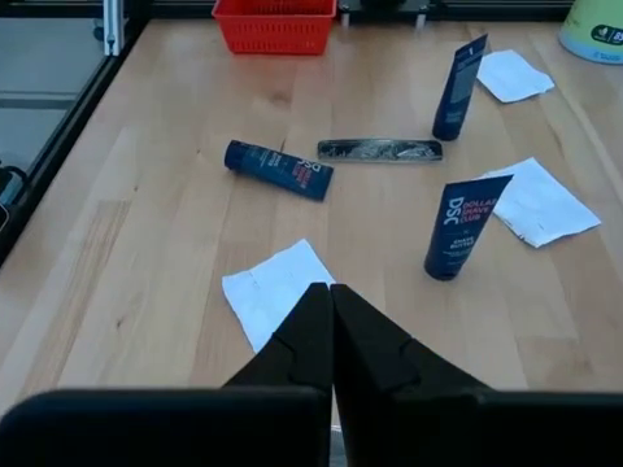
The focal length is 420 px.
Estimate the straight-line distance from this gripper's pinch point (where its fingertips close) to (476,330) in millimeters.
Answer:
247

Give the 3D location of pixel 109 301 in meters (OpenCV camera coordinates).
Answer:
(-0.163, 0.055, 0.332)

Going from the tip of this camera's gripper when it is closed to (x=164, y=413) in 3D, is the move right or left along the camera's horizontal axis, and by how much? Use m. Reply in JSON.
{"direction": "left", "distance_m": 0.017}

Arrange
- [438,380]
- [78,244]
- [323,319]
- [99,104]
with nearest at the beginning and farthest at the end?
[438,380] → [323,319] → [78,244] → [99,104]

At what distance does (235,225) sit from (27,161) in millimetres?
242

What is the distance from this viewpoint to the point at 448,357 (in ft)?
1.006

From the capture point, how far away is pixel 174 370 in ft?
0.979

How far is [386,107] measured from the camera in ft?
1.603

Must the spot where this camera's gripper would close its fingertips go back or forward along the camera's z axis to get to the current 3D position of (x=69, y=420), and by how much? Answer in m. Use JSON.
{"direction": "back", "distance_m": 0.077}

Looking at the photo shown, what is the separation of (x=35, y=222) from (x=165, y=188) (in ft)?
0.404

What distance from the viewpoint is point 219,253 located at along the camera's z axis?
0.361 meters

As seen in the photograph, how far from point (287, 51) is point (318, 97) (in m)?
0.101

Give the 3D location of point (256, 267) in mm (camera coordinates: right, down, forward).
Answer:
(-47, 29, 352)

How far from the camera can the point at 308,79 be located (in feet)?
1.717

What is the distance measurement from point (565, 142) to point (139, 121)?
465mm

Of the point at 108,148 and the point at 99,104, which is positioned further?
the point at 99,104

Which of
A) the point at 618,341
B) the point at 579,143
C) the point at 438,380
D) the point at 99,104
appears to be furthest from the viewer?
the point at 99,104

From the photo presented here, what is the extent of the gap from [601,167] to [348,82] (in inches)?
11.23

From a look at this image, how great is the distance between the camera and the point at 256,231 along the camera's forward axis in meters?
0.376

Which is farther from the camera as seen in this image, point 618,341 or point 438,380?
point 618,341

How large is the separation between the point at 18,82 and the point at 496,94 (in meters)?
2.263

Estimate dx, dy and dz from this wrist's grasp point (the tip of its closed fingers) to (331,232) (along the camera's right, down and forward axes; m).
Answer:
(0.012, -0.019, 0.266)

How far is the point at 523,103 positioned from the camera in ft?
1.614

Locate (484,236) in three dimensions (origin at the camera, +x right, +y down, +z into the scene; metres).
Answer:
(0.150, 0.003, 0.374)

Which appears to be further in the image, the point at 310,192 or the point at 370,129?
the point at 370,129

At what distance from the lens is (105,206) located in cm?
39.4

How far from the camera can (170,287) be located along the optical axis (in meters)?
0.340
